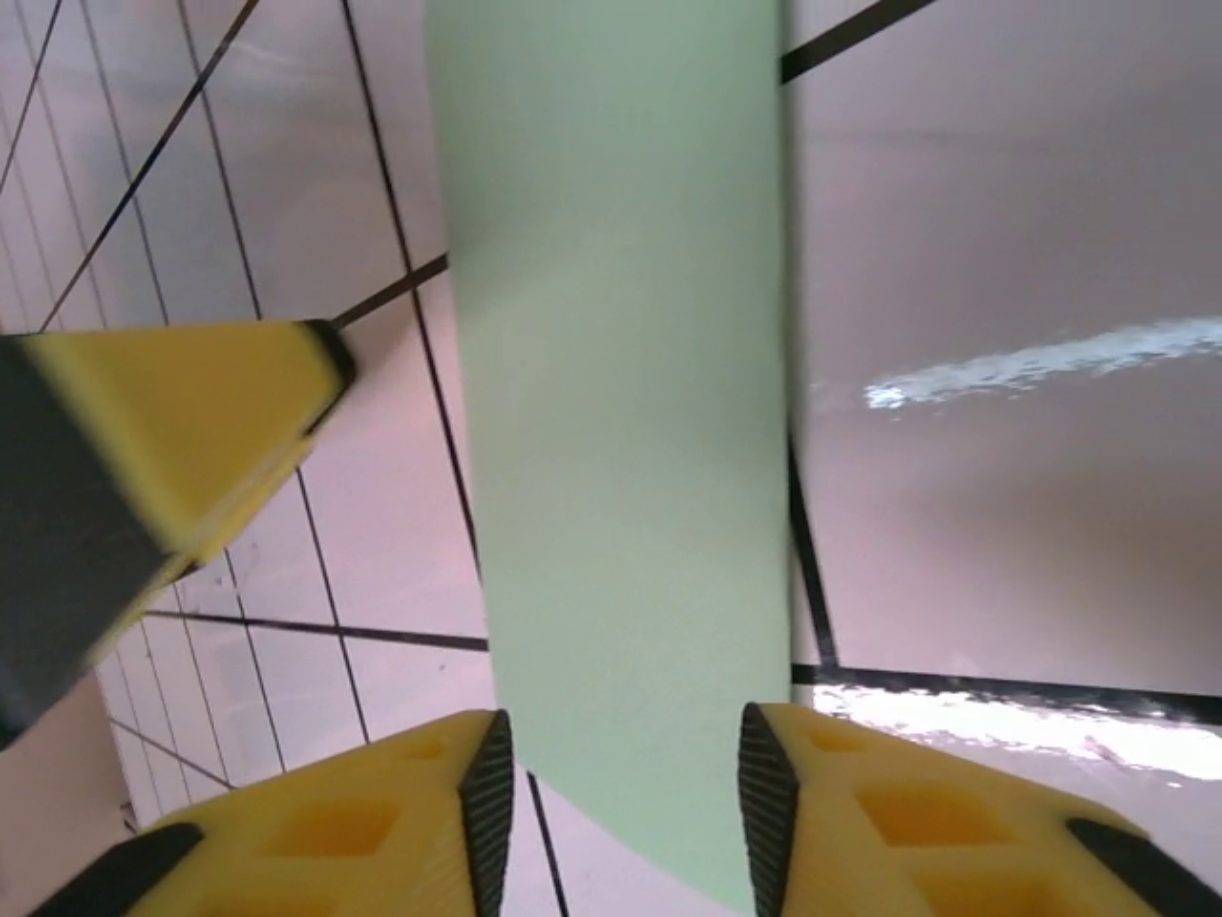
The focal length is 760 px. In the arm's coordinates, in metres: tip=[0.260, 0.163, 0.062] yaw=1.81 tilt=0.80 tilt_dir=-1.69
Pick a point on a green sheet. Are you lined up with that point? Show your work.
Green sheet: at (608, 132)
Going straight down, the gripper lands at: (838, 614)
Error right in the picture: about -0.049 m
Error up in the picture: about 0.085 m
Picture right, in the arm's axes = (cos(yaw), sin(yaw)) = (cos(1.81), sin(1.81)) = (-0.237, 0.972)
Picture up, in the arm's axes = (-sin(yaw), cos(yaw)) = (-0.972, -0.237)
Move = error right * picture right + error up * picture up = -0.049 * (-0.237, 0.972) + 0.085 * (-0.972, -0.237) = (-0.071, -0.068) m
Target = tip + move = (0.260, 0.163) + (-0.071, -0.068) = (0.189, 0.095) m
Distance to move = sqrt((-0.071)^2 + (-0.068)^2) = 0.098 m
Lined up (within 0.02 m)? 0.098 >= 0.02, so no
